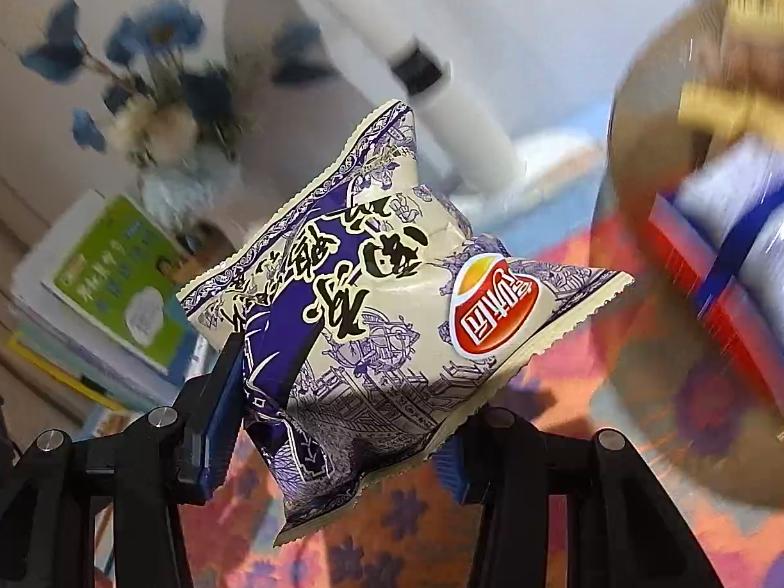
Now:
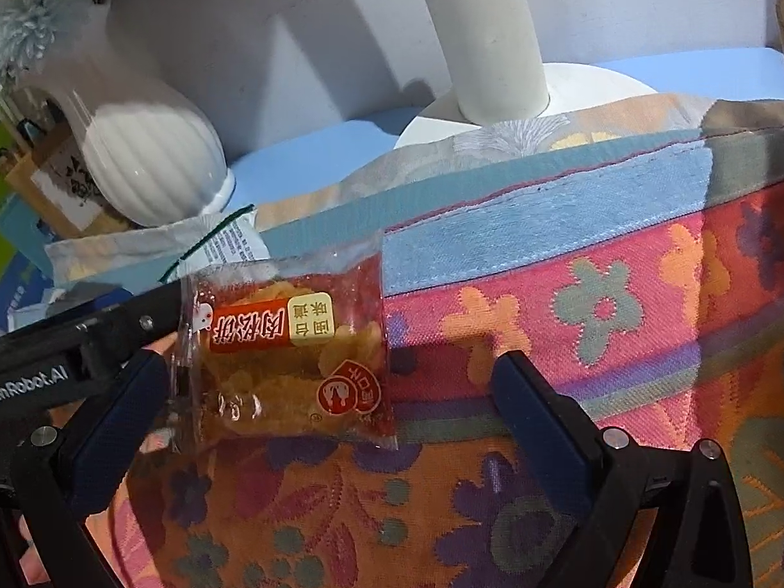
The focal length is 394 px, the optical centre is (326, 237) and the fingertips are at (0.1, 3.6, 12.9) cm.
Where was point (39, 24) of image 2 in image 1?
[204, 184]
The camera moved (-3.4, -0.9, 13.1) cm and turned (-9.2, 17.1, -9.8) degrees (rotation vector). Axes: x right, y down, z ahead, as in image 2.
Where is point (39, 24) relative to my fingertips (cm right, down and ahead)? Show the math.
Same point in image 1: (204, 184)
Lens distortion: too large to triangulate
Depth by eye ≈ 13.6 cm
Right of the camera ≈ -14.4 cm
Down from the camera ≈ -10.7 cm
Offset = (right, down, depth) - fingertips = (-14.4, -10.7, 13.6) - (0.1, 3.6, 12.9) = (-14.5, -14.3, 0.7) cm
Is that point where the fingertips would close? no
